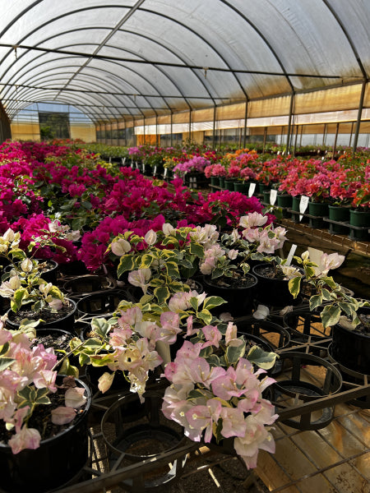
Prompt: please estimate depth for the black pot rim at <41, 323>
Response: About 1.380 meters from the camera.

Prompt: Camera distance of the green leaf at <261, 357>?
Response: Close to 1.094 meters.

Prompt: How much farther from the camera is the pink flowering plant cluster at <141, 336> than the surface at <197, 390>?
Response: 0.168 meters behind.

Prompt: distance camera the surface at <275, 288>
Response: Depth: 1.678 meters.

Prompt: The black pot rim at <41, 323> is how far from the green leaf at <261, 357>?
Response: Looks like 0.591 meters.

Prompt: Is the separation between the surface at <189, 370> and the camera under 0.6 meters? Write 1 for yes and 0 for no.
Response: 0

